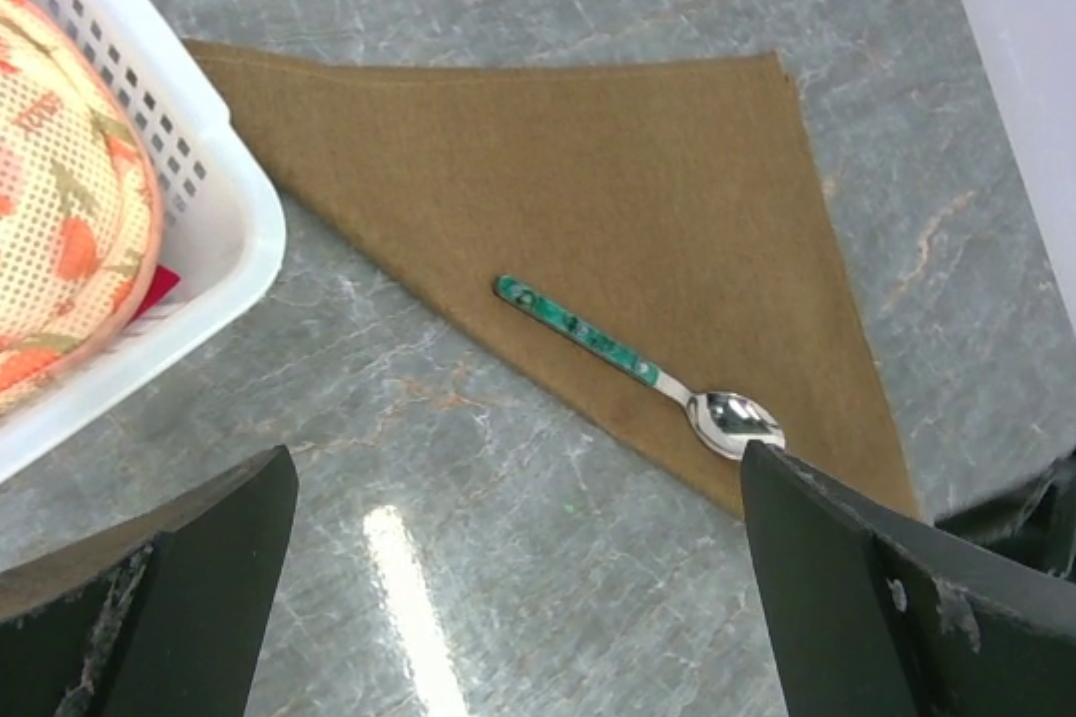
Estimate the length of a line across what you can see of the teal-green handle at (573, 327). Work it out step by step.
Real size ≈ 11.9 cm
Edge pixels: (495, 280), (658, 378)
Size in pixels = √((658 - 495)² + (378 - 280)²) = 190 px
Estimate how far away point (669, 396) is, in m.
0.491
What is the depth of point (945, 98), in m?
0.693
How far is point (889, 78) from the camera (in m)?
0.660
